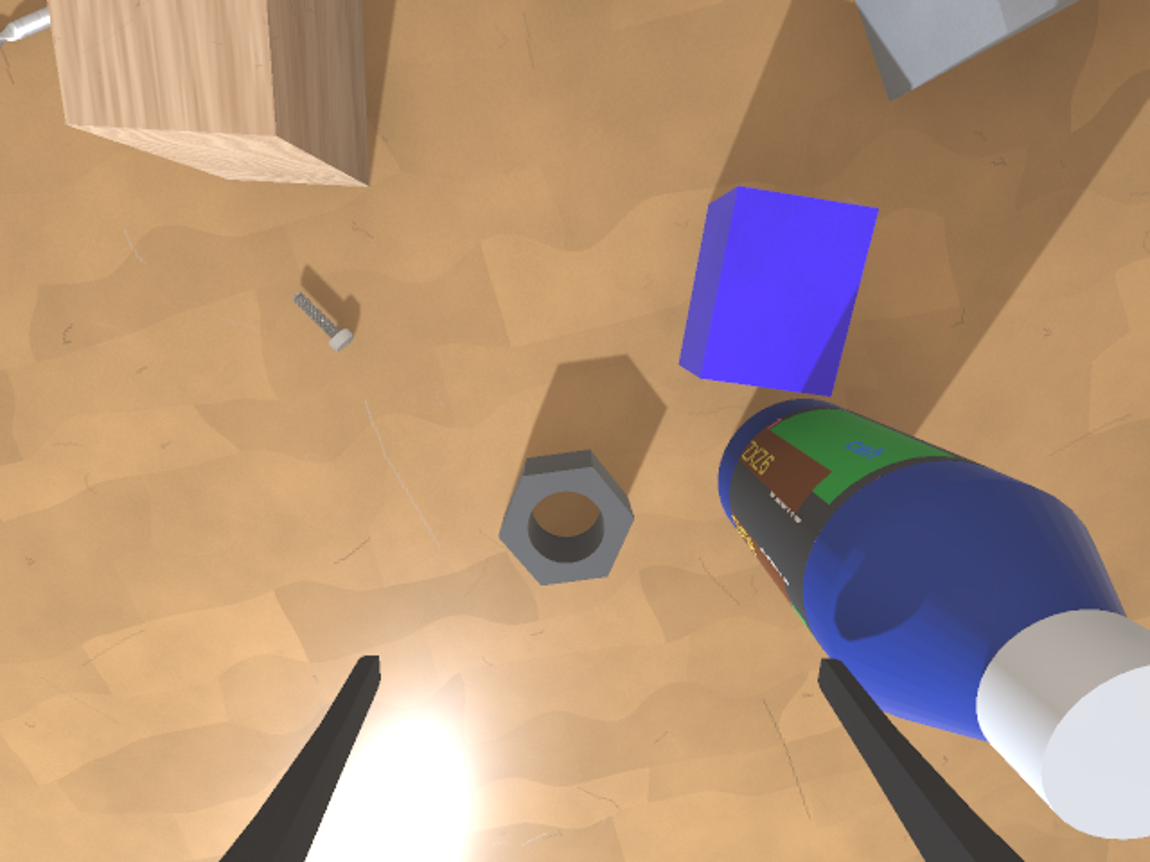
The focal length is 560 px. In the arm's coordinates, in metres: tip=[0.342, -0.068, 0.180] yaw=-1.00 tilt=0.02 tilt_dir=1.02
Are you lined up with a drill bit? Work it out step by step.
Drill bit: at (26, 26)
Where the gripper would land: (585, 499)
Offset right in the picture ≈ -0.164 m
Offset up in the picture ≈ 0.141 m
Picture right, in the arm's axes = (cos(yaw), sin(yaw)) = (cos(-1.00), sin(-1.00)) = (0.540, -0.841)
Picture up, in the arm's axes = (-sin(yaw), cos(yaw)) = (0.841, 0.540)
Move = offset right × picture right + offset up × picture up = -0.164 × (0.540, -0.841) + 0.141 × (0.841, 0.540) = (0.030, 0.214) m
Target = tip + move = (0.342, -0.068) + (0.030, 0.214) = (0.372, 0.146) m
Distance to move = √(0.030² + 0.214²) = 0.216 m
Lined up (within 0.02 m)? 0.216 ≥ 0.02, so no
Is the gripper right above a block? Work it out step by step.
Block: at (775, 290)
Where the gripper would land: (585, 499)
Offset right in the picture ≈ 0.048 m
Offset up in the picture ≈ 0.074 m
Picture right, in the arm's axes = (cos(yaw), sin(yaw)) = (cos(-1.00), sin(-1.00)) = (0.540, -0.841)
Picture up, in the arm's axes = (-sin(yaw), cos(yaw)) = (0.841, 0.540)
Move = offset right × picture right + offset up × picture up = 0.048 × (0.540, -0.841) + 0.074 × (0.841, 0.540) = (0.088, 0.000) m
Target = tip + move = (0.342, -0.068) + (0.088, 0.000) = (0.430, -0.068) m
Distance to move = √(0.088² + 0.000²) = 0.088 m
Lined up (within 0.02 m)? 0.088 ≥ 0.02, so no
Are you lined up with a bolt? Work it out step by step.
Bolt: at (324, 324)
Where the gripper would land: (585, 499)
Offset right in the picture ≈ -0.085 m
Offset up in the picture ≈ 0.060 m
Picture right, in the arm's axes = (cos(yaw), sin(yaw)) = (cos(-1.00), sin(-1.00)) = (0.540, -0.841)
Picture up, in the arm's axes = (-sin(yaw), cos(yaw)) = (0.841, 0.540)
Move = offset right × picture right + offset up × picture up = -0.085 × (0.540, -0.841) + 0.060 × (0.841, 0.540) = (0.005, 0.104) m
Target = tip + move = (0.342, -0.068) + (0.005, 0.104) = (0.347, 0.036) m
Distance to move = √(0.005² + 0.104²) = 0.104 m
Lined up (within 0.02 m)? 0.104 ≥ 0.02, so no
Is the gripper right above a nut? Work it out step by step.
Nut: at (574, 550)
Where the gripper would land: (585, 499)
Offset right in the picture ≈ -0.004 m
Offset up in the picture ≈ -0.014 m
Picture right, in the arm's axes = (cos(yaw), sin(yaw)) = (cos(-1.00), sin(-1.00)) = (0.540, -0.841)
Picture up, in the arm's axes = (-sin(yaw), cos(yaw)) = (0.841, 0.540)
Move = offset right × picture right + offset up × picture up = -0.004 × (0.540, -0.841) + (-0.014) × (0.841, 0.540) = (-0.014, -0.004) m
Target = tip + move = (0.342, -0.068) + (-0.014, -0.004) = (0.328, -0.072) m
Distance to move = √((-0.014)² + (-0.004)²) = 0.015 m
Lined up (within 0.02 m)? 0.015 < 0.02, so yes
